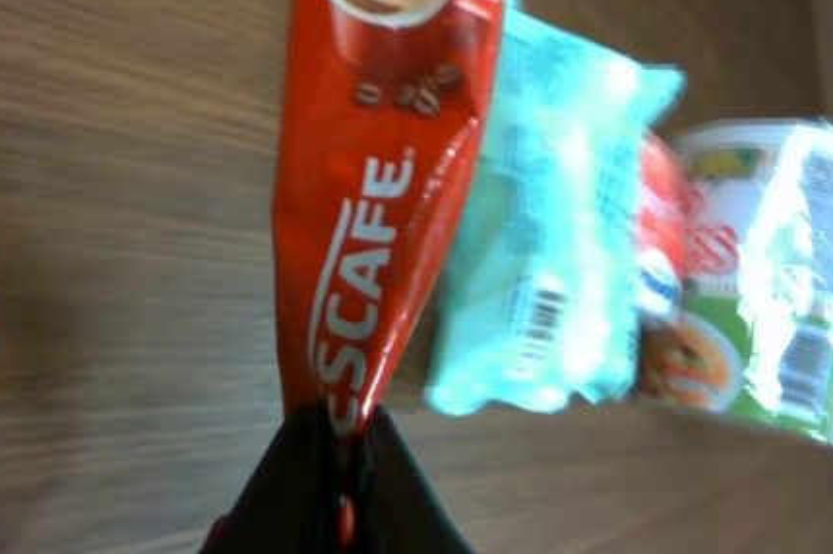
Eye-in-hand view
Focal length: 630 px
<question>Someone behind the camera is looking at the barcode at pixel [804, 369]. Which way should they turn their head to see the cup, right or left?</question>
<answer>Left.</answer>
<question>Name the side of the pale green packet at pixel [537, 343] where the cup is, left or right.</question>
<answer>Left.</answer>
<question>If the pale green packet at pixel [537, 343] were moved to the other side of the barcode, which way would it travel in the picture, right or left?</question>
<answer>Right.</answer>
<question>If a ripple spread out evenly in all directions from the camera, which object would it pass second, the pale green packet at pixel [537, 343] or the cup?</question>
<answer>The pale green packet.</answer>
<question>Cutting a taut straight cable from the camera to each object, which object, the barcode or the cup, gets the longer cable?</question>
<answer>The barcode.</answer>
